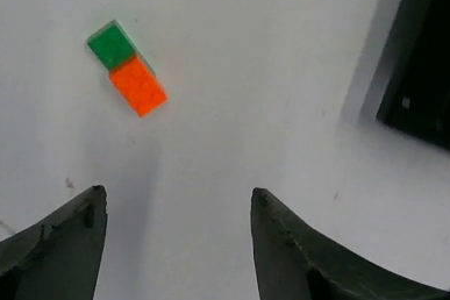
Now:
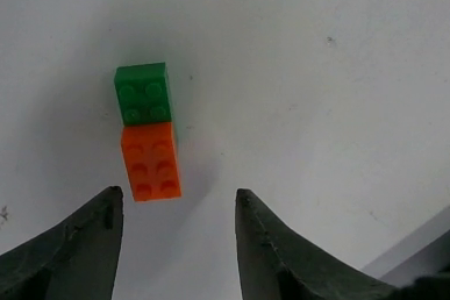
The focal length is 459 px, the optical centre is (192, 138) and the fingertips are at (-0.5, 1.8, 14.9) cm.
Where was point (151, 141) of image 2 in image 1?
[130, 71]
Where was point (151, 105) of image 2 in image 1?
[118, 47]
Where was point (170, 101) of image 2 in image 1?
[129, 41]
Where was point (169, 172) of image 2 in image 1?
[150, 84]
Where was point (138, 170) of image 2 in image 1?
[131, 93]
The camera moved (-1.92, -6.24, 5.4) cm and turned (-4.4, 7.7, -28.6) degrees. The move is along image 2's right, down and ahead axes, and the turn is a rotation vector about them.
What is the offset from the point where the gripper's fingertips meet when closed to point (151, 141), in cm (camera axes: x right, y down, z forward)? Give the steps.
Match in image 1: (130, 71)
Lens distortion: small
With the camera's turn undone = (130, 71) rotated by (4.4, -7.7, 28.6) degrees = (117, -4)
Shift in y = -4 - 141 = -145 px
Pixels from centre = -4 - 138 = -142 px
Depth = (focal length * move down - pixels from centre * move ahead) / shift = (459 * (-6.24) - (-142) * 5.4) / (-145) = (-2864.16 - (-766.8)) / (-145) = -2097.36 / (-145) = 14.5 cm
Right of the camera = (x - centre x) * depth / focal length = (151 - 192) * 14.5 / 459 = -1.3 cm
Down from the camera = (y - centre y) * depth / focal length = (141 - 138) * 14.5 / 459 = 0.1 cm
From the fingertips = (right, down, depth) - fingertips = (-1.3, 0.1, 14.5) - (-0.5, 1.8, 14.9) = (-0.8, -1.7, -0.4) cm
Would the fingertips close on that exact spot? maybe
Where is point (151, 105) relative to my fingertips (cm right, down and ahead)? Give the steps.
Match in image 1: (118, 47)
Lens distortion: small
With the camera's turn undone = (118, 47) rotated by (4.4, -7.7, 28.6) degrees = (118, -33)
Shift in y = -33 - 105 = -138 px
Pixels from centre = -33 - 138 = -171 px
Depth = (focal length * move down - pixels from centre * move ahead) / shift = (459 * (-6.24) - (-171) * 5.4) / (-138) = (-2864.16 - (-923.4)) / (-138) = -1940.76 / (-138) = 14.1 cm
Right of the camera = (x - centre x) * depth / focal length = (151 - 192) * 14.1 / 459 = -1.3 cm
Down from the camera = (y - centre y) * depth / focal length = (105 - 138) * 14.1 / 459 = -1.0 cm
From the fingertips = (right, down, depth) - fingertips = (-1.3, -1.0, 14.1) - (-0.5, 1.8, 14.9) = (-0.8, -2.8, -0.8) cm
Would the fingertips close on that exact spot? no
